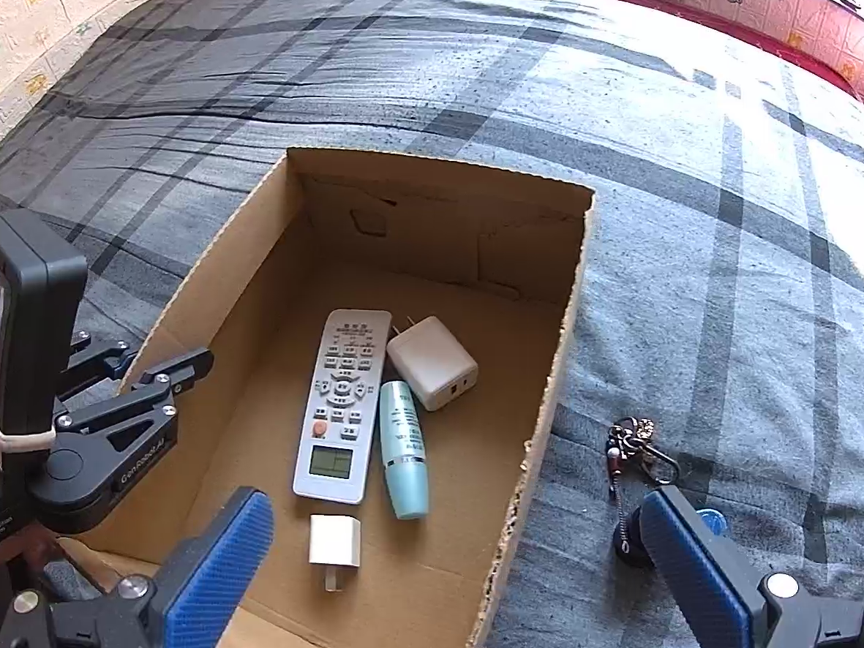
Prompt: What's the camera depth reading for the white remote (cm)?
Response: About 28.2 centimeters.

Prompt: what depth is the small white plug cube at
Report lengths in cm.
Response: It's 23.5 centimeters away.

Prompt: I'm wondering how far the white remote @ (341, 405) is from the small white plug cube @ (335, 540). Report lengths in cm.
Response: My estimate is 8.7 centimeters.

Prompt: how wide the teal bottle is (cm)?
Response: That'd be about 2.6 centimeters.

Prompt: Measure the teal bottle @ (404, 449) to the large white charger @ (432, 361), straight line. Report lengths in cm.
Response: They're about 5.9 centimeters apart.

